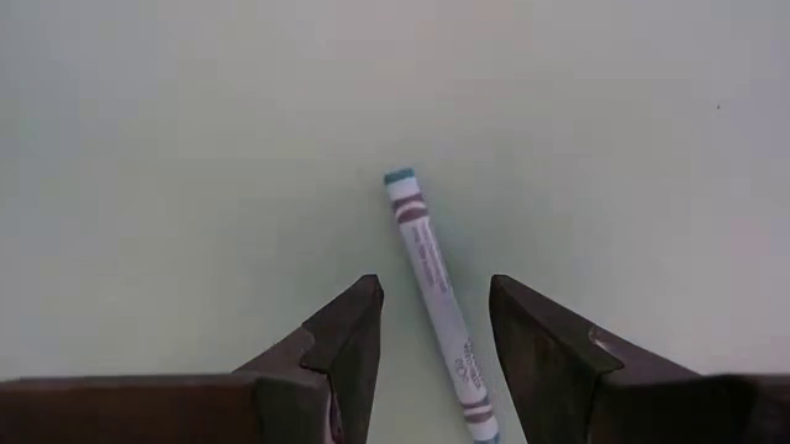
- What distance is the blue crayon at (435,280) from the robot's fingertips? I need it in inches.
- 0.2 in
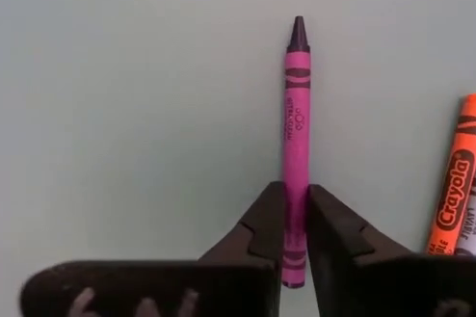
- What distance is the orange crayon at (458,187) from the robot's fingertips?
A: 2.4 in
B: 1.3 in
- A
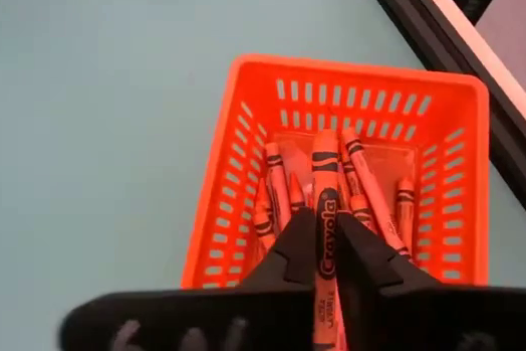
- What distance is the orange crayon at (325,206) from the robot's fingertips? I need it in inches.
- 0.4 in
